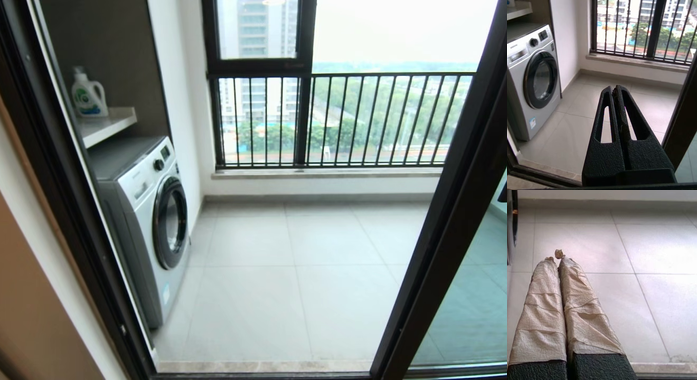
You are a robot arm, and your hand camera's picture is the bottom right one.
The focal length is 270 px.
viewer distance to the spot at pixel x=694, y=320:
1.43 m
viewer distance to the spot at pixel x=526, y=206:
1.97 m
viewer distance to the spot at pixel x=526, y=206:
1.97 m
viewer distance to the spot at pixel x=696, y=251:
1.86 m
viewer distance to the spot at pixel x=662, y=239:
1.90 m
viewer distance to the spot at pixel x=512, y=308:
1.28 m
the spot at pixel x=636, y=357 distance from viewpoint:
1.22 m
